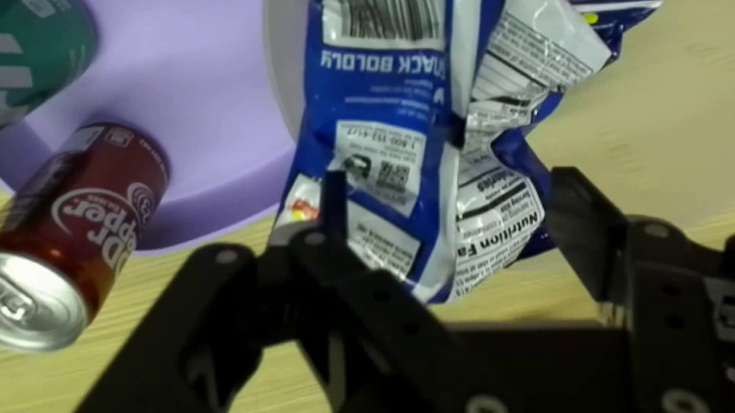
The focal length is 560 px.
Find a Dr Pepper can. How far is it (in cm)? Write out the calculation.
Pixel: (100, 199)
Edge pixels: (17, 192), (113, 285)
Apparent size = sqrt((113 - 17)**2 + (285 - 192)**2) = 134 px
Real size ~ 5.6 cm
Distance from the camera = focal length * real size / apparent size = 560 * 5.6 / 134 = 23.4 cm
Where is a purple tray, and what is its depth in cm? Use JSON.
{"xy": [159, 24], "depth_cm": 27.1}
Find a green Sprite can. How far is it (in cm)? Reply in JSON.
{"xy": [18, 55], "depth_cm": 20.9}
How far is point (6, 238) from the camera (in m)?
0.21
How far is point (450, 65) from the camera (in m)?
0.15
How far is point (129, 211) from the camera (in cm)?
25.6
